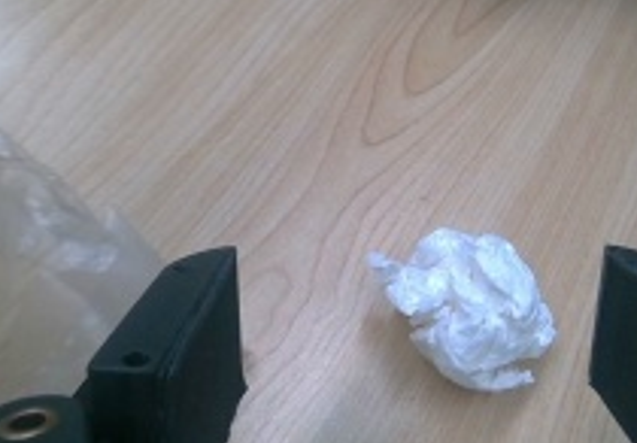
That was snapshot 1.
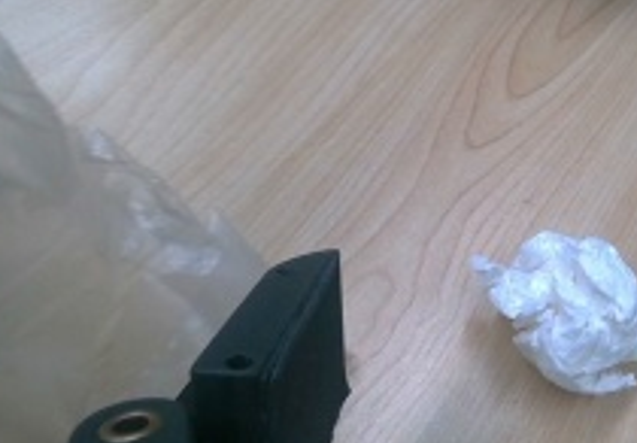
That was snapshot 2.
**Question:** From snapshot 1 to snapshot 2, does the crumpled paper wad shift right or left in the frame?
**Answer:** Right.

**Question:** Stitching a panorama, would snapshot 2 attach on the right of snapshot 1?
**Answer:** No.

